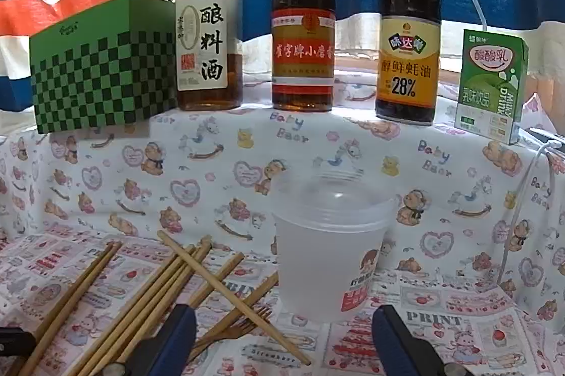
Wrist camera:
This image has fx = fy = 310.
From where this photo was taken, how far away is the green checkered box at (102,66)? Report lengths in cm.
23.3 cm.
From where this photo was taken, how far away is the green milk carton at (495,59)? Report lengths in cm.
20.7 cm.
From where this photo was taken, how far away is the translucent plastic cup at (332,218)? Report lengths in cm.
18.9 cm.
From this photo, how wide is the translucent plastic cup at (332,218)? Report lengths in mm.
74 mm.
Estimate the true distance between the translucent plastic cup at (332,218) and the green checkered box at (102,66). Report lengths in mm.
261 mm.
